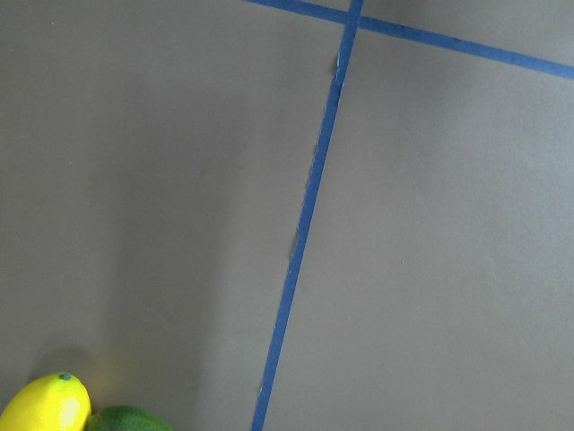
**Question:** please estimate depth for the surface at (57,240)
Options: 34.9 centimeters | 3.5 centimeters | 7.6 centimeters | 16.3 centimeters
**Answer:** 34.9 centimeters

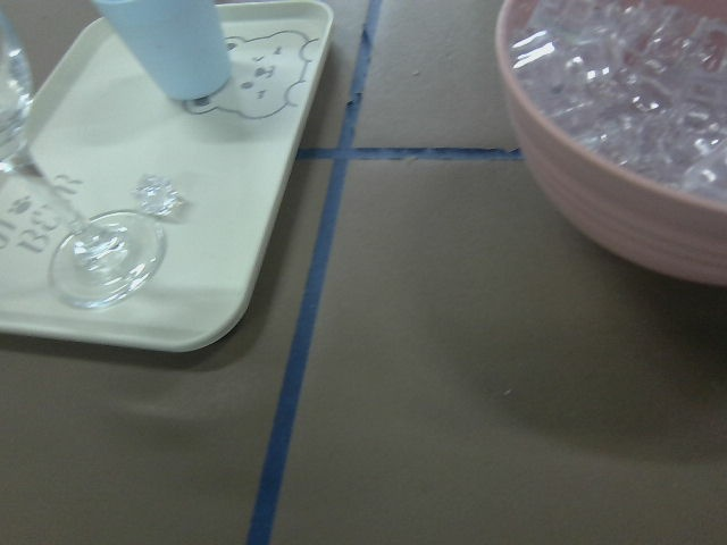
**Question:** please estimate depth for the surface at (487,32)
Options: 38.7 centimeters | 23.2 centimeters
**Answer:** 38.7 centimeters

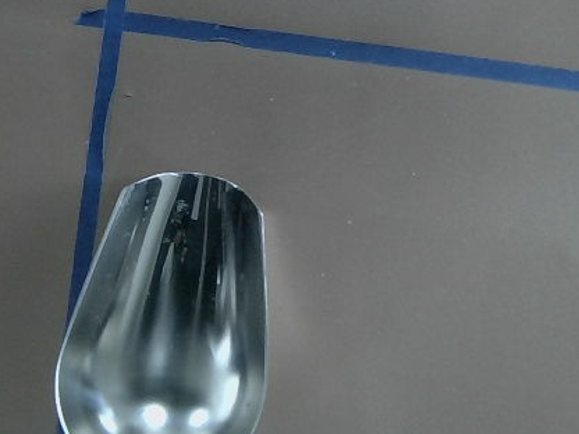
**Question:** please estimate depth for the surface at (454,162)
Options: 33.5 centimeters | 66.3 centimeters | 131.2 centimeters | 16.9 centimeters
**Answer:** 33.5 centimeters

